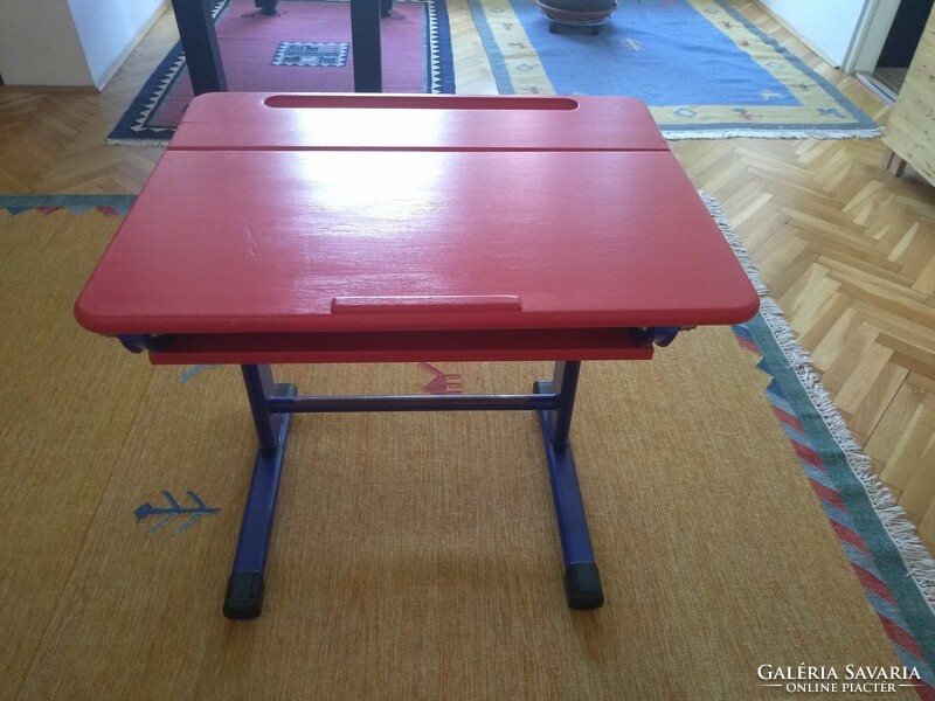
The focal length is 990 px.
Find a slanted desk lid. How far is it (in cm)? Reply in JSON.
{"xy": [413, 244], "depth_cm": 110.6}
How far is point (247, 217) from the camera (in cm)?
113.4
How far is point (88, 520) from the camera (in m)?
1.394
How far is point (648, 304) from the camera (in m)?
1.038
